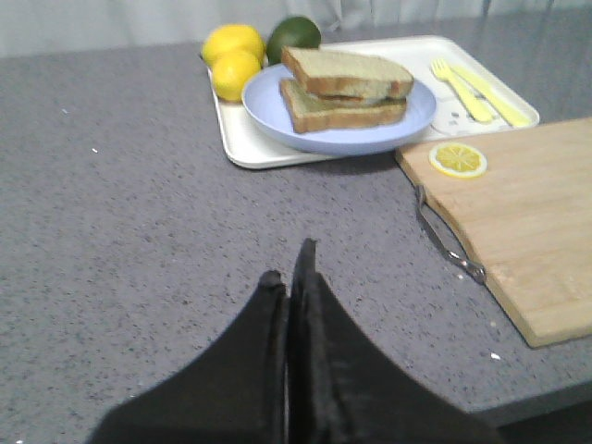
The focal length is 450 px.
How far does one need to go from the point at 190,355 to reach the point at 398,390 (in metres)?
0.278

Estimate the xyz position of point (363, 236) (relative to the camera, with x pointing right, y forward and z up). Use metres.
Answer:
(0.060, 0.412, -0.032)

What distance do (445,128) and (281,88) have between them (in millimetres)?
207

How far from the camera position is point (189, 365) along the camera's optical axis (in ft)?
0.244

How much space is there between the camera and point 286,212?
435mm

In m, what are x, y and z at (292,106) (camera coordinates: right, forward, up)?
(-0.005, 0.521, 0.109)

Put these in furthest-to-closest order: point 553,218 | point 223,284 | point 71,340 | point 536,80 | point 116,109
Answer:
1. point 536,80
2. point 116,109
3. point 553,218
4. point 223,284
5. point 71,340

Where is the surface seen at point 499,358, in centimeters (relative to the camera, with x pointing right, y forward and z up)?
(14.3, 32.4, -11.1)

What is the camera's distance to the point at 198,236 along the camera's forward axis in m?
0.408

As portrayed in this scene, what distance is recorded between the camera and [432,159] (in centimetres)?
46.9

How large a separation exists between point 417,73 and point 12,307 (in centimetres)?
56.8

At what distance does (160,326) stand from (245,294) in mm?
67

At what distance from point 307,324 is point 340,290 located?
278 mm

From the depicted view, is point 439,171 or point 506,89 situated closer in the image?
point 439,171

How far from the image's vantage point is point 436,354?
0.326 meters

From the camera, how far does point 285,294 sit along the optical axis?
0.374 ft

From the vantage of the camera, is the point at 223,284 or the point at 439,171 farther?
the point at 439,171

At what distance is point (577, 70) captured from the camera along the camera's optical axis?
673 millimetres

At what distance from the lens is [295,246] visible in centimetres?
40.1

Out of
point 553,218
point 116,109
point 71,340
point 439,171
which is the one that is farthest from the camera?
point 116,109

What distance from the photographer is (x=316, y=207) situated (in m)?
0.442

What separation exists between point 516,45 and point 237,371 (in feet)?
2.670

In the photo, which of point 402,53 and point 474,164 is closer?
point 474,164
